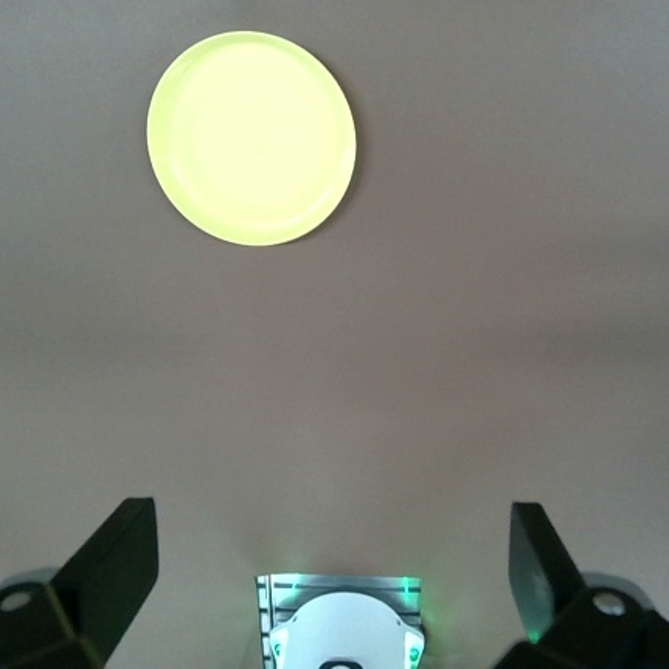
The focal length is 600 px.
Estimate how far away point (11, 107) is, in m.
0.542
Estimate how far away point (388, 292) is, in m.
0.592
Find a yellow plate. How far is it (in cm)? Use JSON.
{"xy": [249, 117], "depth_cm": 53.9}
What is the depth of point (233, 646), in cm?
75.0
